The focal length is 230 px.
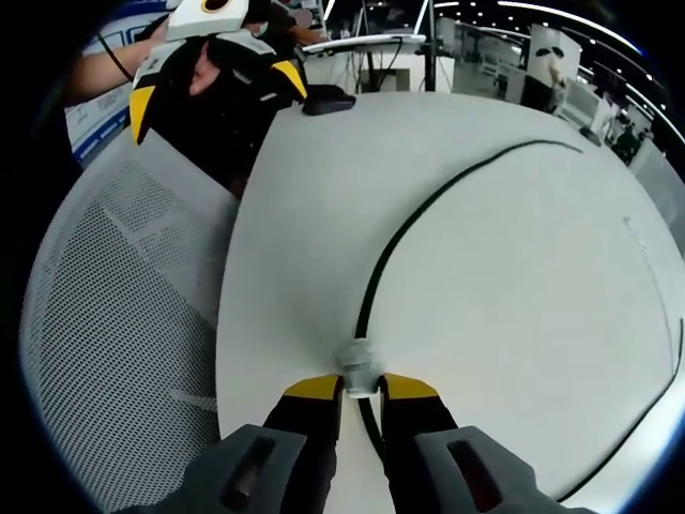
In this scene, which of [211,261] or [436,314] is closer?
[436,314]

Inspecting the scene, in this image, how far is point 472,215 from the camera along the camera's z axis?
0.590 feet

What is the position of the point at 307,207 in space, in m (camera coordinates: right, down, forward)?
(-0.042, -0.055, 0.204)

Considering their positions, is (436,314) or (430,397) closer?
(430,397)

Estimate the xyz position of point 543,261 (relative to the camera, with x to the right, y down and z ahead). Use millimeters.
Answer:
(166, -4, 147)

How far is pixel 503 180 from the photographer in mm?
205

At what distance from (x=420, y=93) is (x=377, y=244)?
45.8cm

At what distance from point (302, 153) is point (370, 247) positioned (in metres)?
0.180

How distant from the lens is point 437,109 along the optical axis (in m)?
0.326

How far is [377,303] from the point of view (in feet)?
0.482

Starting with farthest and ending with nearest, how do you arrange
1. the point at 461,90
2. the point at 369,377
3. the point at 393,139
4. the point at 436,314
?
the point at 461,90 → the point at 393,139 → the point at 436,314 → the point at 369,377

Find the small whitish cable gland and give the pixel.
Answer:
(359, 367)

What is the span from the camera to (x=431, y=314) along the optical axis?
139mm

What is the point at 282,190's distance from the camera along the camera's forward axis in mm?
225

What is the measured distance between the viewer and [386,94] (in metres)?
0.389

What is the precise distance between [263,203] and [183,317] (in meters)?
0.140

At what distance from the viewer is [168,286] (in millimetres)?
164

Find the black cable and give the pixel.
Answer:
[369,290]

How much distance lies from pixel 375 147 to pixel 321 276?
187 millimetres
